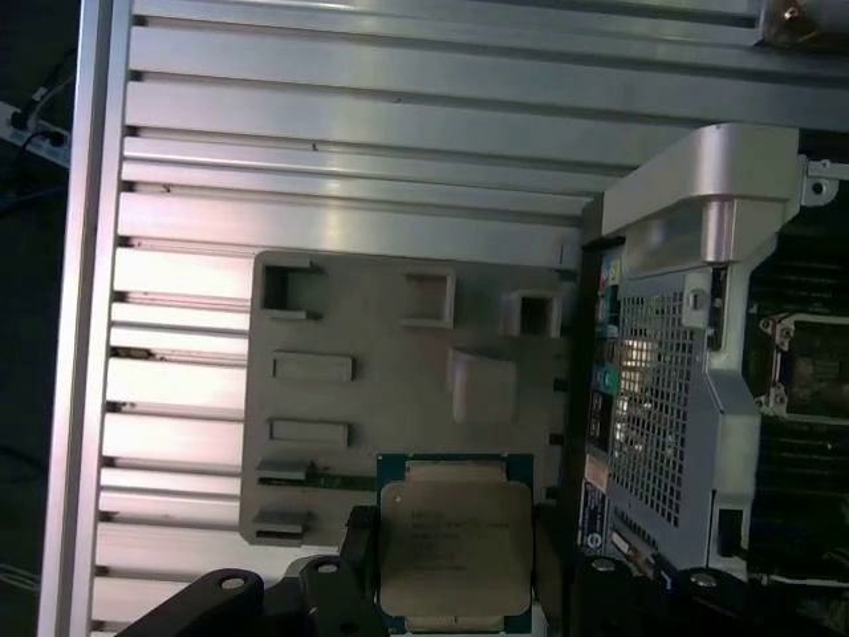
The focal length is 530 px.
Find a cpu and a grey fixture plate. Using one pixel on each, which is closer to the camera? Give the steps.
Cpu: pixel (455, 538), depth ≈ 14.8 cm
Grey fixture plate: pixel (398, 385), depth ≈ 37.2 cm
Compare the depths: 14.8 < 37.2
Answer: cpu
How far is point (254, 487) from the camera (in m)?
0.37
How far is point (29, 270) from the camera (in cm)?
115.8
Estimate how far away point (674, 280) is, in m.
0.26
